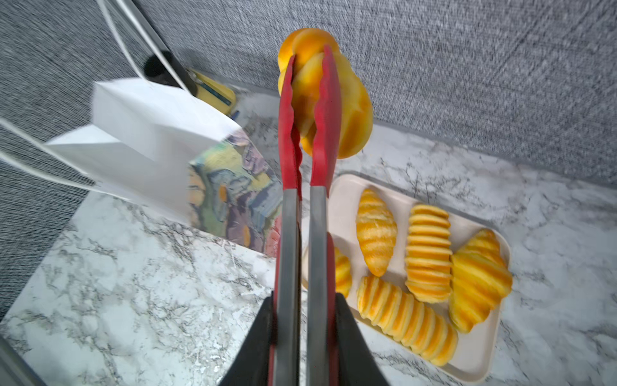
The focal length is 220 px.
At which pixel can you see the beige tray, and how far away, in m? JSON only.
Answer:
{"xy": [474, 351], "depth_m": 0.323}

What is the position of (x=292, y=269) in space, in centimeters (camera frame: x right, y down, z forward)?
(-0.3, 3.1, 8.7)

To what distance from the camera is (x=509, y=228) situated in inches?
14.56

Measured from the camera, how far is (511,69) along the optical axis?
1.020 ft

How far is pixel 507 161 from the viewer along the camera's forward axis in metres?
0.404

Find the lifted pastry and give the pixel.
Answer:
(350, 110)

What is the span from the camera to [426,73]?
14.46 inches

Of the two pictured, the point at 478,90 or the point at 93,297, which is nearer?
the point at 478,90

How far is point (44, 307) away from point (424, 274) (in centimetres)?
76.3

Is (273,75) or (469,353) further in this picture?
(273,75)

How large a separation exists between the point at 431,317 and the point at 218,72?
723mm

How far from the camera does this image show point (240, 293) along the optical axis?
1.341ft

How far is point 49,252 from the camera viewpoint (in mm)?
510

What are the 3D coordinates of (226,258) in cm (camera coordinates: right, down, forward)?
(-14.9, 13.2, 43.5)

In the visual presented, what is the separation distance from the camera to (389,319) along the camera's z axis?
319 mm

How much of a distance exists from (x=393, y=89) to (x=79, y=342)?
2.546 ft

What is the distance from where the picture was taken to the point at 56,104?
48.0 centimetres

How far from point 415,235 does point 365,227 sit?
8.0 centimetres

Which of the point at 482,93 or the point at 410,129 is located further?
the point at 410,129
